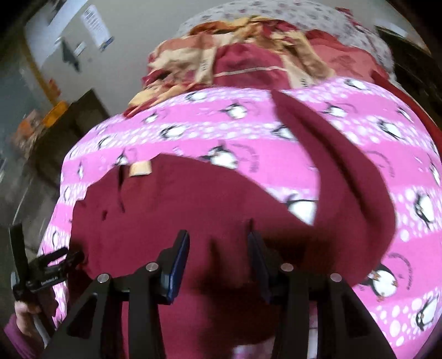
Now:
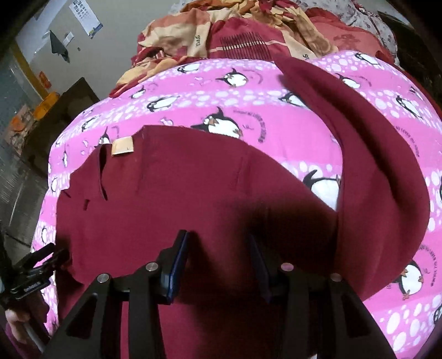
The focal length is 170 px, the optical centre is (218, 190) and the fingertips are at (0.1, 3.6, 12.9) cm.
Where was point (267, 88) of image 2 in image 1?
[263, 120]
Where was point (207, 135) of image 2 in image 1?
[211, 166]
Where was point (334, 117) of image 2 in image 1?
[315, 149]
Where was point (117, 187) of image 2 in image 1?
[134, 202]
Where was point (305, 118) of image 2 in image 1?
[290, 151]
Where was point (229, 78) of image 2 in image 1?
[231, 109]
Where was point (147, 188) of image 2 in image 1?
[162, 205]
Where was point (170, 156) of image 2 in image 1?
[181, 180]
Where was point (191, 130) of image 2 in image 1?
[198, 161]
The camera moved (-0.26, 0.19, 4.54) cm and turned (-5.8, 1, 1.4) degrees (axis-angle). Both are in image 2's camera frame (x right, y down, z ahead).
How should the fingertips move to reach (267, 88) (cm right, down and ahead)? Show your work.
Same point in image 1: (263, 120)
Lens distortion: too large to triangulate
Depth by eye ≈ 20.5 cm
Right of the camera ≈ 7.1 cm
Down from the camera ≈ -14.7 cm
Offset = (right, down, depth) - fingertips = (7.1, -14.7, 20.5) - (0.1, 3.6, 12.9) = (7.0, -18.3, 7.6) cm
If I closed now, would that point be between the fingertips? no
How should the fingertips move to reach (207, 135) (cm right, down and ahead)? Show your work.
Same point in image 1: (211, 166)
Lens distortion: too large to triangulate
Depth by eye ≈ 14.0 cm
Right of the camera ≈ -0.9 cm
Down from the camera ≈ -4.7 cm
Offset = (right, down, depth) - fingertips = (-0.9, -4.7, 14.0) - (0.1, 3.6, 12.9) = (-1.0, -8.3, 1.1) cm
If I closed now, would that point be between the fingertips? no
